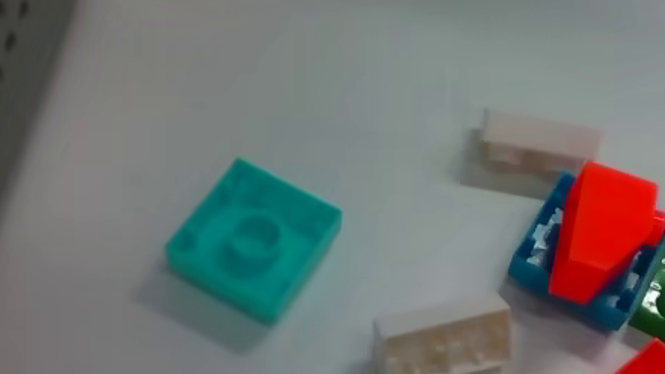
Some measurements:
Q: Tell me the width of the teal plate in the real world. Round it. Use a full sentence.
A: Edge to edge, the teal plate spans 3 centimetres.
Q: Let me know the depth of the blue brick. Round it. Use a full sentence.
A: Relative to the camera, the blue brick sits at a depth of 23 centimetres.
